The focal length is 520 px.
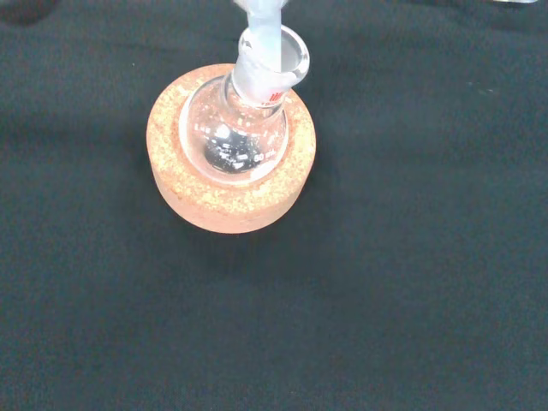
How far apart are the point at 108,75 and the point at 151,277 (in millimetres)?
111

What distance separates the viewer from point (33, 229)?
0.243 m

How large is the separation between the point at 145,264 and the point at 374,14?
0.646ft

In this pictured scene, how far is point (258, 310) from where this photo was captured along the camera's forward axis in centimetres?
24.3

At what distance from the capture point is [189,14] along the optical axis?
0.295 m

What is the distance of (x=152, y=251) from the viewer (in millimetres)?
246

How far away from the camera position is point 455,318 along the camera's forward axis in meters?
0.255

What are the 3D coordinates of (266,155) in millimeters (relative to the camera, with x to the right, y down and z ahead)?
(-4, -23, 231)

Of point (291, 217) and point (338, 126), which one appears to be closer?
point (291, 217)

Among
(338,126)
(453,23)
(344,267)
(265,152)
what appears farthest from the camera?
(453,23)

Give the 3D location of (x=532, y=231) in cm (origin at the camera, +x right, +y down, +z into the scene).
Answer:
(13.4, 1.3, 27.7)

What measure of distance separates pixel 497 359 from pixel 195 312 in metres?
0.144

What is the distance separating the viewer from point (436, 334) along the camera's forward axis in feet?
0.822

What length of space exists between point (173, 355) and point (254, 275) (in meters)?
0.051

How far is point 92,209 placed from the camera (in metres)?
0.249

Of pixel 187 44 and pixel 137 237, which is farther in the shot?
pixel 187 44

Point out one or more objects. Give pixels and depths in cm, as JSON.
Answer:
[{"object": "stand", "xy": [227, 206], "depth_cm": 22.8}, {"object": "round-bottom flask", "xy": [235, 136], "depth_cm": 22.2}]

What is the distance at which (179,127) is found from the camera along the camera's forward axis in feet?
0.763
